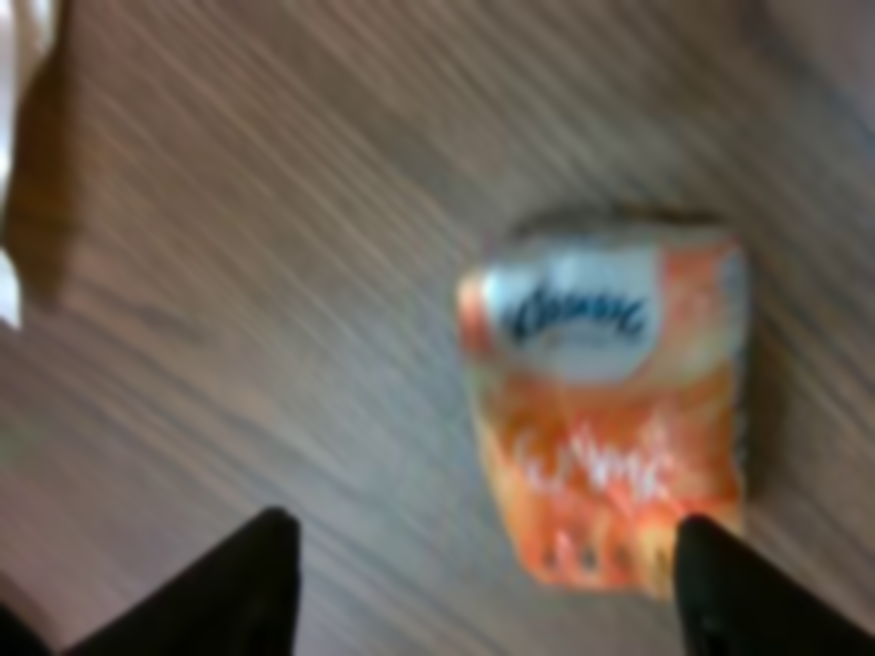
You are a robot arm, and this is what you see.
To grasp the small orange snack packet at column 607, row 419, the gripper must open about 5 centimeters.
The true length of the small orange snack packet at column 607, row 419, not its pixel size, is 8 centimeters.
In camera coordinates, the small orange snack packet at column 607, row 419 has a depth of 12 centimeters.
